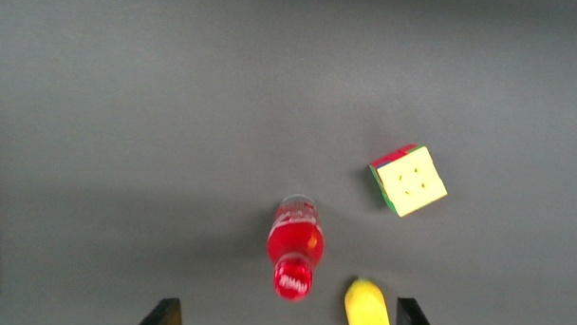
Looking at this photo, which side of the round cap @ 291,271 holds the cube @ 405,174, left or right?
right
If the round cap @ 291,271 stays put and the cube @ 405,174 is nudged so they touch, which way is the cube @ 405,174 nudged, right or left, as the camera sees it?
left
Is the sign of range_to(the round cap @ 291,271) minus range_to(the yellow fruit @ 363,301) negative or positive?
negative
